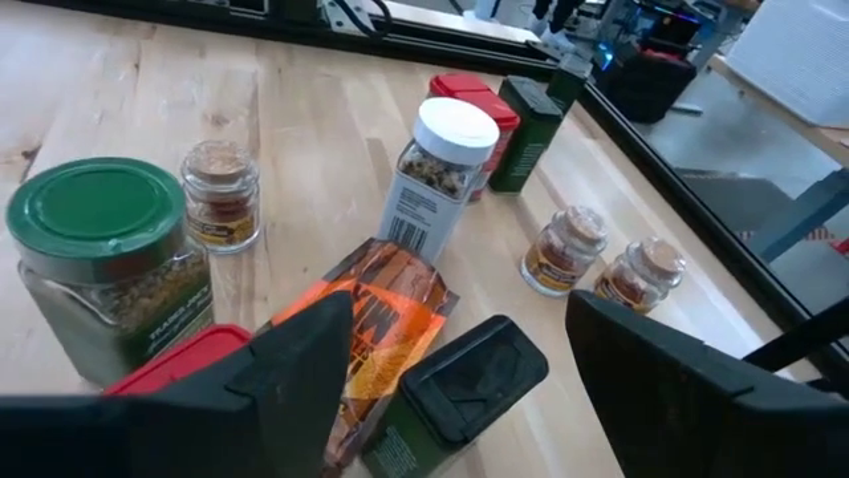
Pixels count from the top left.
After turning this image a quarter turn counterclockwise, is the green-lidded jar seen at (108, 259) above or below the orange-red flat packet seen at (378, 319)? Below
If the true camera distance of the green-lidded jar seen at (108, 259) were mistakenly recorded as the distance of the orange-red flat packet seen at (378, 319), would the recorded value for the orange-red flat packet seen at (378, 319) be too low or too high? Too low
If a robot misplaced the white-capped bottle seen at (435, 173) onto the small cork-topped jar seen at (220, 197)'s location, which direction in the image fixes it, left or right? Right
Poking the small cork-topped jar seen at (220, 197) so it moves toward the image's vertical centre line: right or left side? Left
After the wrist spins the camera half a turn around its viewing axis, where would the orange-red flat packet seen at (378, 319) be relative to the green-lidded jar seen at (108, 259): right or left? Left
